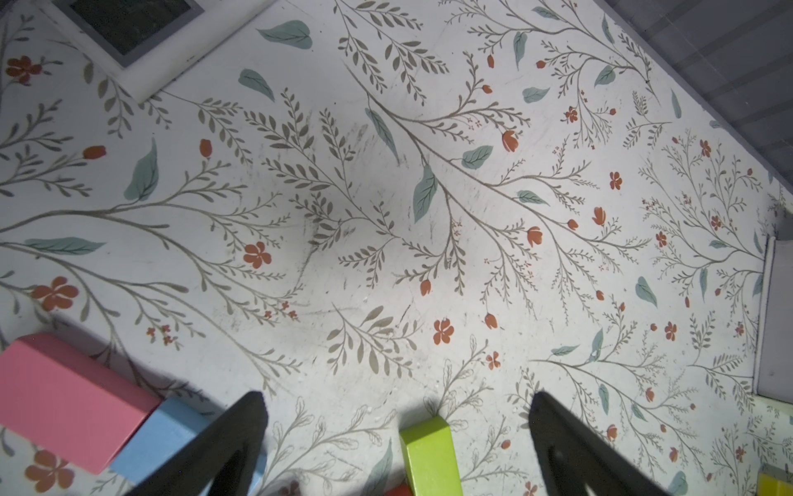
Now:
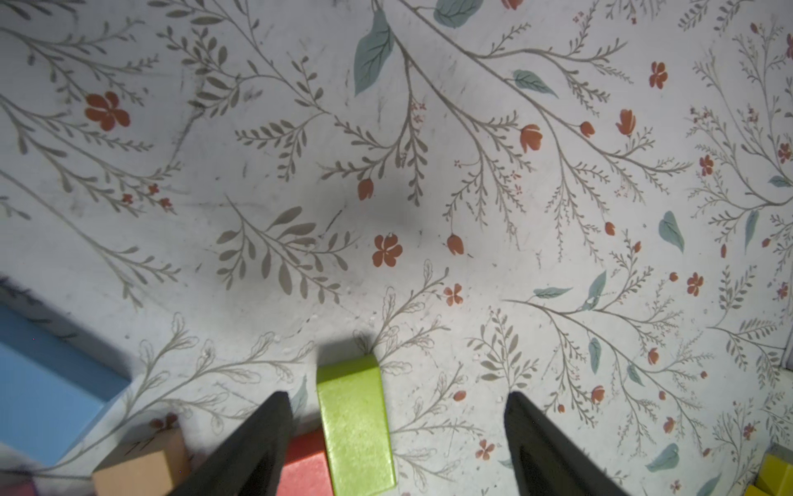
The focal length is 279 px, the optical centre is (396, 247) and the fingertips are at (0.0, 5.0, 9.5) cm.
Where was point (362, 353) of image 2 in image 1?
[430, 416]
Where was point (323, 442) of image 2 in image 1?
[411, 493]
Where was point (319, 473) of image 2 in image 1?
out of view
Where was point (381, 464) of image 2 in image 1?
out of view
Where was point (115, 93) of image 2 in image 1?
[262, 242]
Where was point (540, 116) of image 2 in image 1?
[539, 220]
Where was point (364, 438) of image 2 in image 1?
[442, 488]
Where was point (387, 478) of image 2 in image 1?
out of view
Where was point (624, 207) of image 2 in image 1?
[608, 278]
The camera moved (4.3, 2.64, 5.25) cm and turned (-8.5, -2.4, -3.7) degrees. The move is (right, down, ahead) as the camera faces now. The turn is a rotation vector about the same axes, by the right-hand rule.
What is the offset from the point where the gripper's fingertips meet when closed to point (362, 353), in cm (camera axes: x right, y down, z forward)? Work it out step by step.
In image 1: (430, 416)
Lens distortion: small
Corrected for the turn = (430, 416) rotated by (8.5, 2.4, 3.7) degrees = (430, 366)
Shift in x = 430 - 362 = 68 px
Pixels from centre = 430 - 396 = 34 px
Depth = (focal length * move right - pixels from centre * move ahead) / shift = (279 * 4.3 - 34 * 5.25) / 68 = (1199.7 - 178.5) / 68 = 1021.2 / 68 = 15.0 cm
Right of the camera ~ -1.8 cm
Down from the camera ~ 5.4 cm
From the fingertips = (right, down, depth) - fingertips = (-1.8, 5.4, 15.0) - (0.0, 5.0, 9.5) = (-1.8, 0.4, 5.5) cm
Between the fingers? no
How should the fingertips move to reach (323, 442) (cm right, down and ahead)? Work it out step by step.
In image 1: (411, 493)
Lens distortion: small
Corrected for the turn = (411, 493) rotated by (8.5, 2.4, 3.7) degrees = (408, 429)
Shift in x = 408 - 323 = 85 px
Pixels from centre = 408 - 396 = 12 px
Depth = (focal length * move right - pixels from centre * move ahead) / shift = (279 * 4.3 - 12 * 5.25) / 85 = (1199.7 - 63) / 85 = 1136.7 / 85 = 13.4 cm
Right of the camera ~ -3.5 cm
Down from the camera ~ 8.8 cm
From the fingertips = (right, down, depth) - fingertips = (-3.5, 8.8, 13.4) - (0.0, 5.0, 9.5) = (-3.5, 3.8, 3.9) cm
Between the fingers? no
